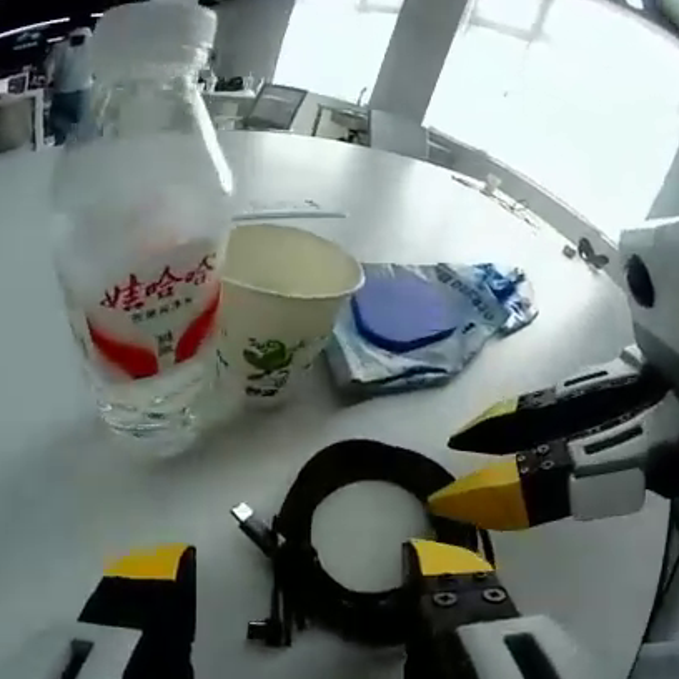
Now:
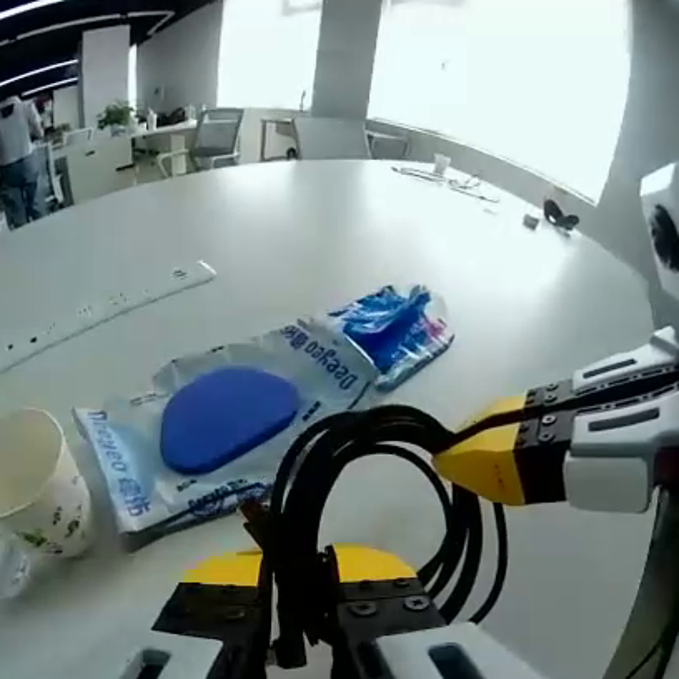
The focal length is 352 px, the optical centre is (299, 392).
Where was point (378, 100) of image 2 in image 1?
[435, 111]
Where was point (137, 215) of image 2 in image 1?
[240, 150]
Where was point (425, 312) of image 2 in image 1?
[518, 289]
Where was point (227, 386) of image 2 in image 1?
[401, 292]
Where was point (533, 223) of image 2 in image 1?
[570, 254]
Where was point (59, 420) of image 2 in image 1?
hidden
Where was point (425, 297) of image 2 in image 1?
[521, 277]
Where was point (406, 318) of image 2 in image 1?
[510, 288]
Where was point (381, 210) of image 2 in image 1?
[457, 207]
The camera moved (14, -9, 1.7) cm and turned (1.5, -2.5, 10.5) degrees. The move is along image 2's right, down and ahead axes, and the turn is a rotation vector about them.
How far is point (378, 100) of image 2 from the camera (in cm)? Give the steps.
In image 1: (435, 111)
Lens distortion: too large to triangulate
Depth: about 187.9 cm
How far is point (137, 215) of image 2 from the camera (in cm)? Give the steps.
In image 1: (240, 150)
Lens distortion: too large to triangulate
Depth: about 56.4 cm
